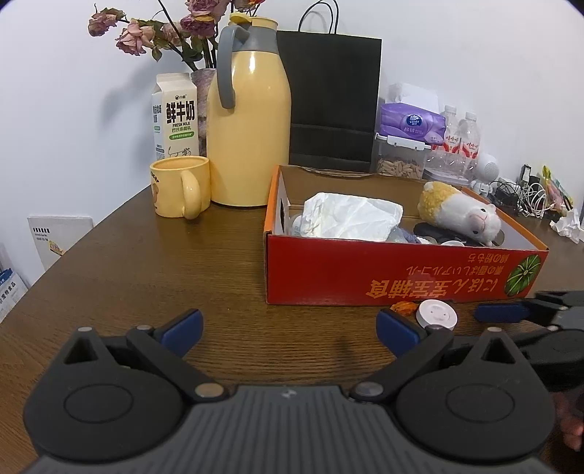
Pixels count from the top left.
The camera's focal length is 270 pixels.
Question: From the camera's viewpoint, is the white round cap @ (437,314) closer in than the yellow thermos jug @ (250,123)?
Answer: yes

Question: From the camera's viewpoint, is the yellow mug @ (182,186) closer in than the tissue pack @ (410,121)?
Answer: yes

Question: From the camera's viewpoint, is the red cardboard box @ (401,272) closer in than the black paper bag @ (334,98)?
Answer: yes

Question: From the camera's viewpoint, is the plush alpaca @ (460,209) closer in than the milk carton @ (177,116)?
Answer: yes

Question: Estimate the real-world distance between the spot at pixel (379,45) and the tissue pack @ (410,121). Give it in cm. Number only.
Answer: 16.5

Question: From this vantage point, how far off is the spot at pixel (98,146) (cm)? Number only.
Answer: 61.1

